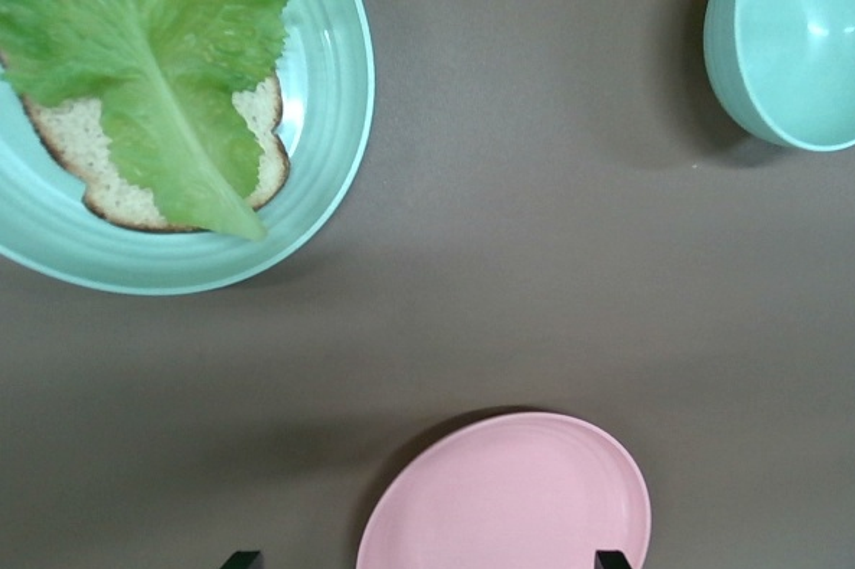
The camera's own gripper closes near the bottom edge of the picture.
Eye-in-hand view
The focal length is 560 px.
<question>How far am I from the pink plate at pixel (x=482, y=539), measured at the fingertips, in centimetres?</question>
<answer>21.7 centimetres</answer>
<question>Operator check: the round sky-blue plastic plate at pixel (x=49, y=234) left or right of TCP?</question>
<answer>Left</answer>
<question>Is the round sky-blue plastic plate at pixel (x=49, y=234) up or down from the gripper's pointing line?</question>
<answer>Up</answer>
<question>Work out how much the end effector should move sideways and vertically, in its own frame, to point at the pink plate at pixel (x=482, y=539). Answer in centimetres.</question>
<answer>Right by 2.1 centimetres / down by 8.0 centimetres</answer>
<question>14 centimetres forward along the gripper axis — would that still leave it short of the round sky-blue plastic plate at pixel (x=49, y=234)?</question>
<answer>No</answer>
